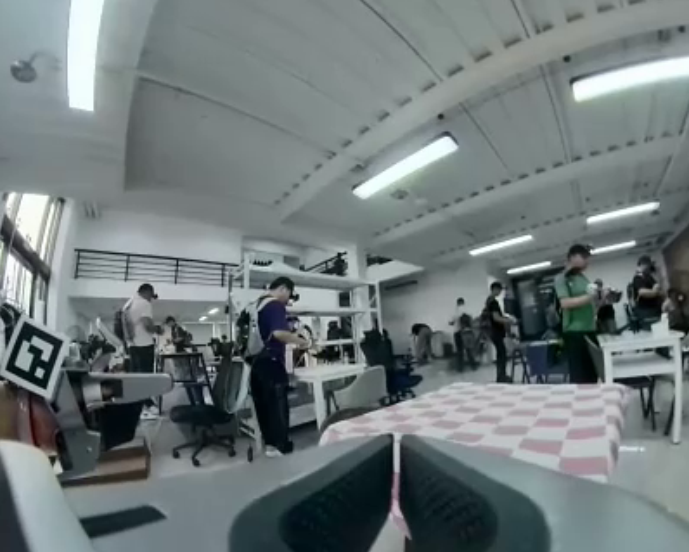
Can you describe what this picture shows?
It shows a wide view of a bright indoor workspace with people standing at tables, some office chairs, white shelves, and a table with a checkered cover near the gripper.
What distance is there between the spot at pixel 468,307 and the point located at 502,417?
4.7 metres
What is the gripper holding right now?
The gripper isn't holding anything.
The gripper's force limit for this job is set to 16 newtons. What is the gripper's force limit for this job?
The force limit is 16 newtons.
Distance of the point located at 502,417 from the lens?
0.5 metres
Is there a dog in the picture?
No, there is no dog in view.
